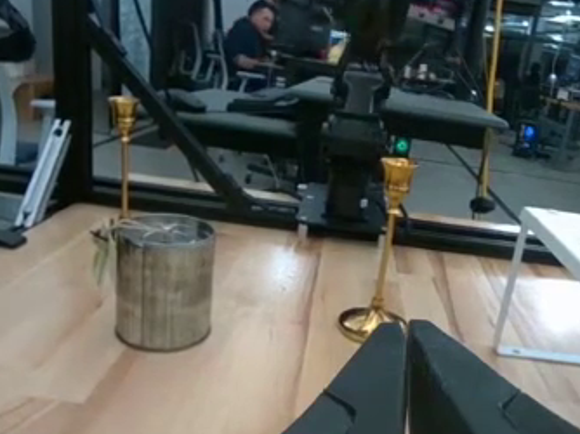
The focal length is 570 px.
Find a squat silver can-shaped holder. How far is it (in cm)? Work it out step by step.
Pixel: (162, 242)
Edge pixels: (164, 214), (164, 351)
Span in pixels = 351 - 214 = 137 px
Real span: about 10.9 cm
Depth = focal length * real span / span in pixels = 570 * 10.9 / 137 = 45.4 cm
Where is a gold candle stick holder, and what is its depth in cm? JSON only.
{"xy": [360, 320], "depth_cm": 53.0}
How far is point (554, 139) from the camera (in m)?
4.777
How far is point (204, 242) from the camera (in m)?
0.441
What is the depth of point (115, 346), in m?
0.444
